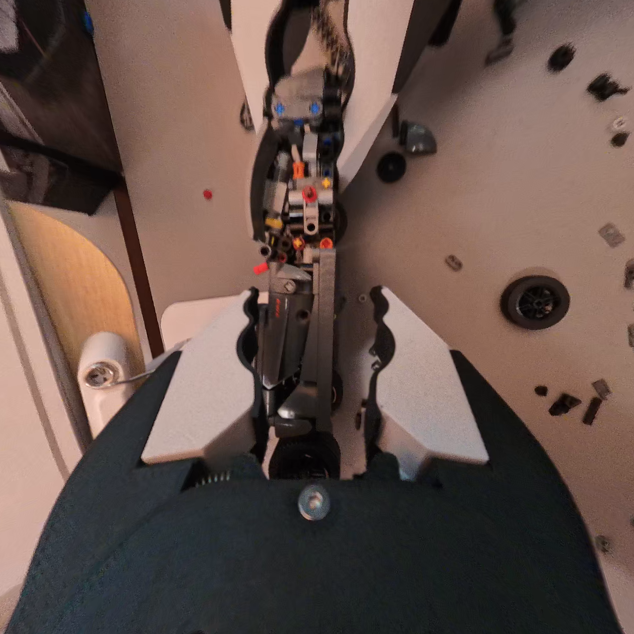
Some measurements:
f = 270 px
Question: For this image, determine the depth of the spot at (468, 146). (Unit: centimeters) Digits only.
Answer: 21.3

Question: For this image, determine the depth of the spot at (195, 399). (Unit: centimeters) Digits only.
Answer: 7.3

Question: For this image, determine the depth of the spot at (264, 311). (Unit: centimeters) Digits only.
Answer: 14.7

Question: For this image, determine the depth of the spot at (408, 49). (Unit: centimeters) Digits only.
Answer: 10.7

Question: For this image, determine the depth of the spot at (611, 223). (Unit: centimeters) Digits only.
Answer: 20.0

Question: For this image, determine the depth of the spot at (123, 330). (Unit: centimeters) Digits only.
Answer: 13.0

